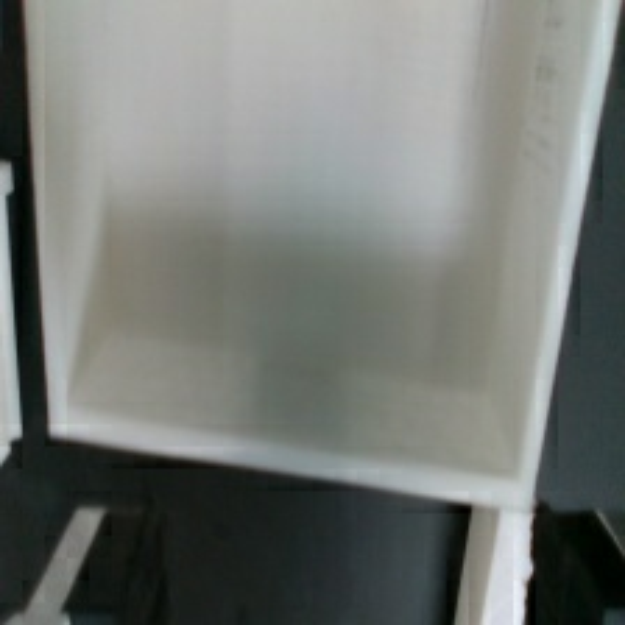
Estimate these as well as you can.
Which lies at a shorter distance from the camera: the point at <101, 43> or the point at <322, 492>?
the point at <101, 43>

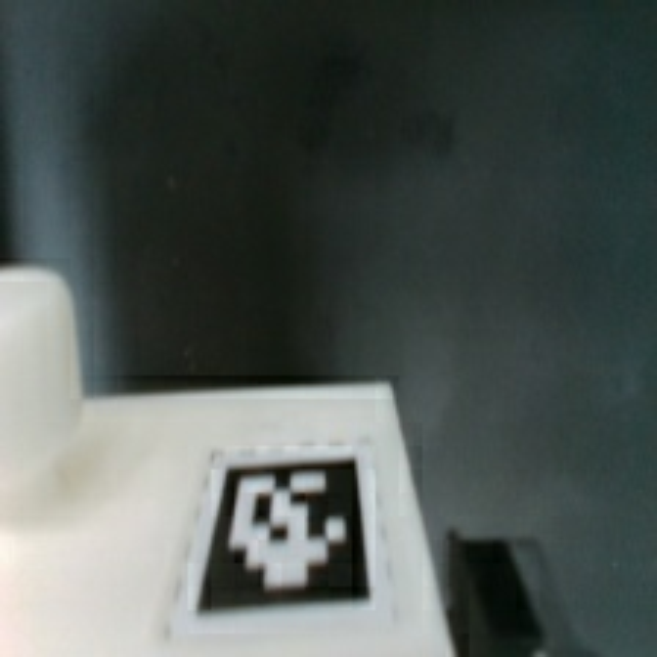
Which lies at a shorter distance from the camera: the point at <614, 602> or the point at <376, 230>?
the point at <376, 230>

